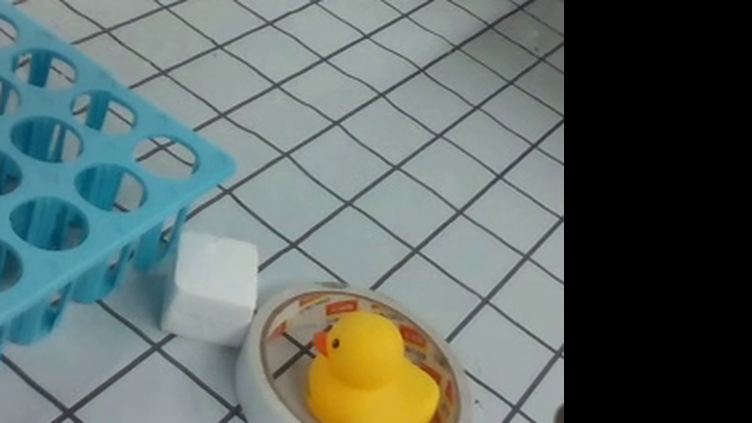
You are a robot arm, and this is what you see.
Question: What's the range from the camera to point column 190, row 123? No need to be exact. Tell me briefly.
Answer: Maybe 56 cm.

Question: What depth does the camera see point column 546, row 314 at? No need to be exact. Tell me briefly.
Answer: It's about 53 cm away.

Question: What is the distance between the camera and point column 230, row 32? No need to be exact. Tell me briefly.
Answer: Somewhere near 64 cm.

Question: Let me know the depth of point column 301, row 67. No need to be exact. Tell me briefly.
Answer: I'd estimate 64 cm.

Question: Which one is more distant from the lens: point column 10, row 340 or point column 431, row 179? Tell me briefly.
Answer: Point column 431, row 179 sits farther back.

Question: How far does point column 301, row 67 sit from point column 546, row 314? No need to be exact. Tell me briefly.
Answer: About 20 cm, straight-line.

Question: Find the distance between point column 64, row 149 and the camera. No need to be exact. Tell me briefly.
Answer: 46 cm, roughly.

